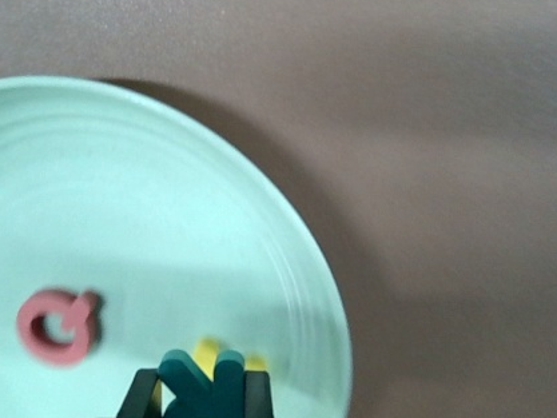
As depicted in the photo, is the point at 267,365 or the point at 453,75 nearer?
the point at 453,75

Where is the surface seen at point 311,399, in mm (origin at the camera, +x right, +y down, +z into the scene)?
(12, 71, 191)

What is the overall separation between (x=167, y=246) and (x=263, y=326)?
4.8 cm

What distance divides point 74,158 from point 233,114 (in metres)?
0.061

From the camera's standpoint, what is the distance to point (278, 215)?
0.166m

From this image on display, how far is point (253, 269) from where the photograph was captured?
191 millimetres

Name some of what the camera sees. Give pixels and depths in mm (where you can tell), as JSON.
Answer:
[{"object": "red letter", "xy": [58, 326], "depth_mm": 204}, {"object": "yellow letter", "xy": [250, 361]}]

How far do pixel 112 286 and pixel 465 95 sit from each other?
0.145 m

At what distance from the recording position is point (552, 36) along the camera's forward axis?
0.166m

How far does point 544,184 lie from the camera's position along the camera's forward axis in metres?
0.180

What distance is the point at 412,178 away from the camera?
18.2cm

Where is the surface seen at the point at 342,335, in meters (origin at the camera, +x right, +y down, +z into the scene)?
(0.020, 0.041, 0.167)

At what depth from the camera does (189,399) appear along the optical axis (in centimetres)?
14.9

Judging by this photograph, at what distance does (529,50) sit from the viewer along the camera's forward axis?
16.7 cm

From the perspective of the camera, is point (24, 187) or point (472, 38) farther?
point (24, 187)

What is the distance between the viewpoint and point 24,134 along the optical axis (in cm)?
18.0

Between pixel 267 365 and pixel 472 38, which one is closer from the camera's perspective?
pixel 472 38

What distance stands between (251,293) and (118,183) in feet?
0.210
